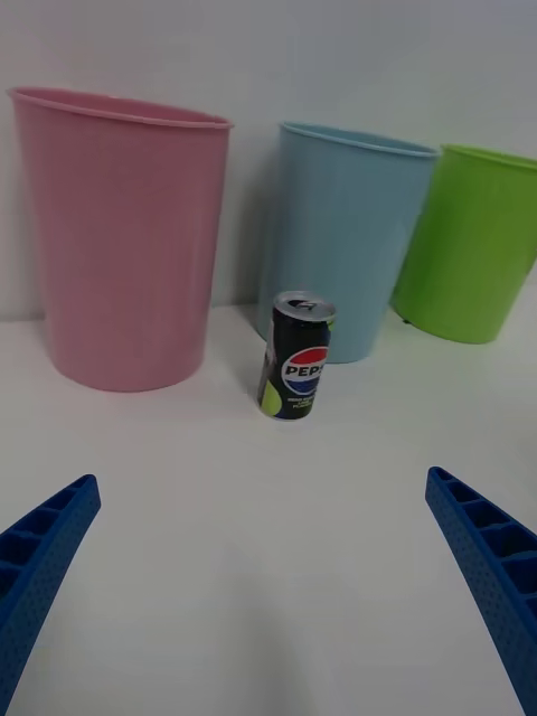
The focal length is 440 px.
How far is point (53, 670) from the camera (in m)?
0.200
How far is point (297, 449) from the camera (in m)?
0.357
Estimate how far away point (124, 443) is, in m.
0.337
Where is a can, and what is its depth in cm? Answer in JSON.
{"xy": [299, 337], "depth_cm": 34.6}
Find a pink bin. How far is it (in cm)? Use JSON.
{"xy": [128, 219], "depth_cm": 31.2}
